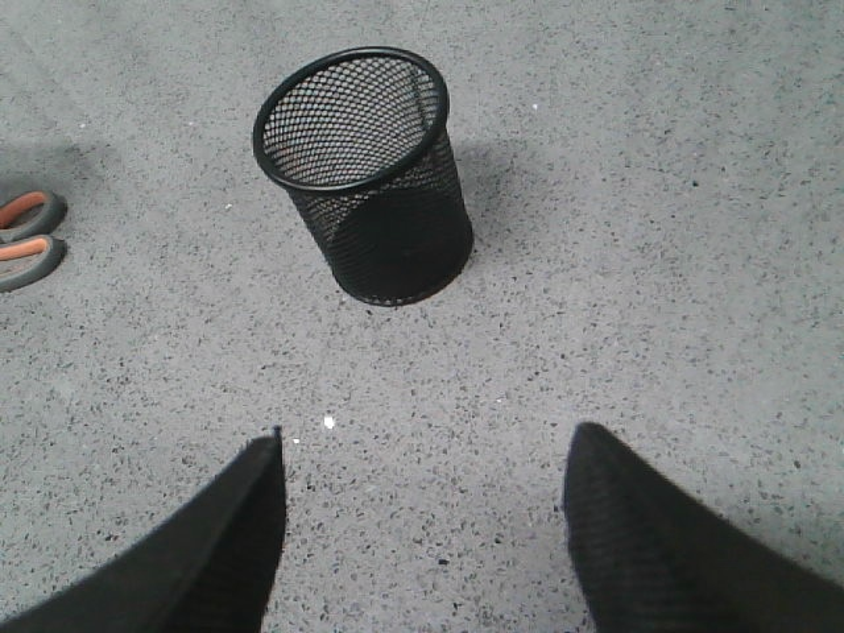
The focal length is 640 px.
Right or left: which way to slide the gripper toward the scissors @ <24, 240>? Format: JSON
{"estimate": "left"}

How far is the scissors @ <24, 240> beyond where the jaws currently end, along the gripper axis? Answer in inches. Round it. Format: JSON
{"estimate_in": 12}

